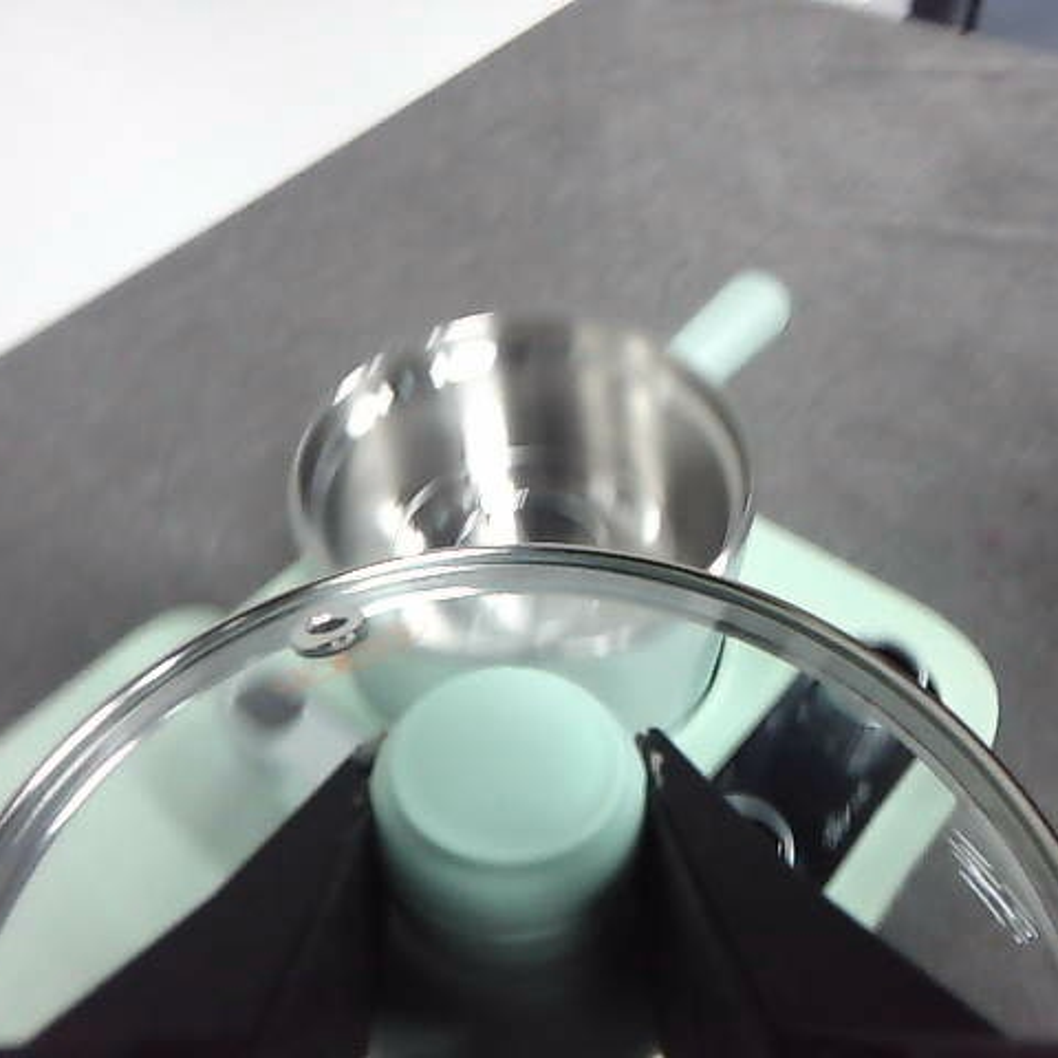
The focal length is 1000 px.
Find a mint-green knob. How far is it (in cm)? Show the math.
Position in the image: (510, 781)
Endpoints: (432, 925), (576, 685)
Size in the image = √((576 - 432)² + (925 - 685)²) = 280 px
True size ≈ 3.0 cm
Depth = focal length · true size / size in the image = 1000 · 3.0 / 280 = 10.7 cm
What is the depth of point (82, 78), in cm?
58.5
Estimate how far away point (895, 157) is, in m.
0.686
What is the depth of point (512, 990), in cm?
10.5
